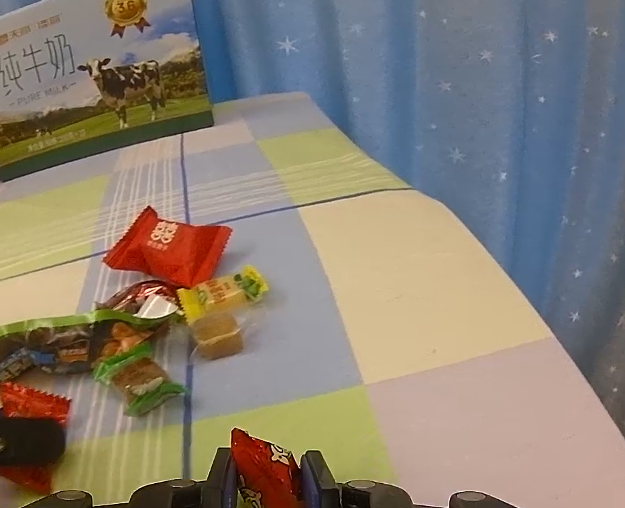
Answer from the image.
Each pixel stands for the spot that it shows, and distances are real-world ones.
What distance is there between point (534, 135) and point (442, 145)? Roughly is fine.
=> ~16 cm.
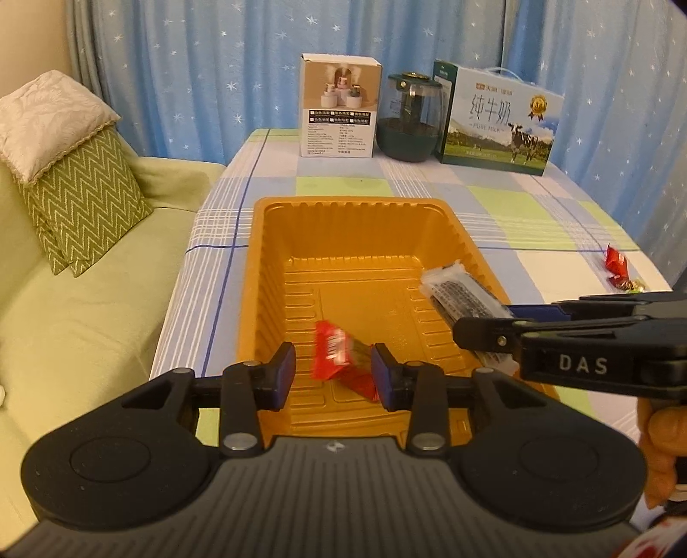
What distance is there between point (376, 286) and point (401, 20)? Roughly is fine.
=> ~75 cm.
